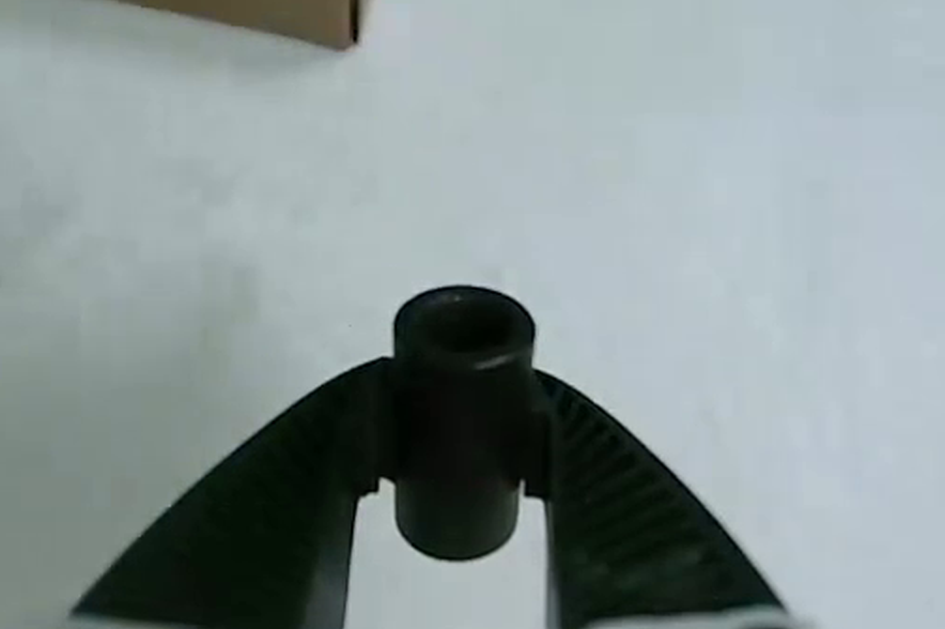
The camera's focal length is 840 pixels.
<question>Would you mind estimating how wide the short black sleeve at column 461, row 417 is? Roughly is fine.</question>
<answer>Just about 23 mm.</answer>
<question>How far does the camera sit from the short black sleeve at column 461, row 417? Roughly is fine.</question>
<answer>It's about 119 mm away.</answer>
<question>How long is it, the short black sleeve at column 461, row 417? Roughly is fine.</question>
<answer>43 mm or so.</answer>
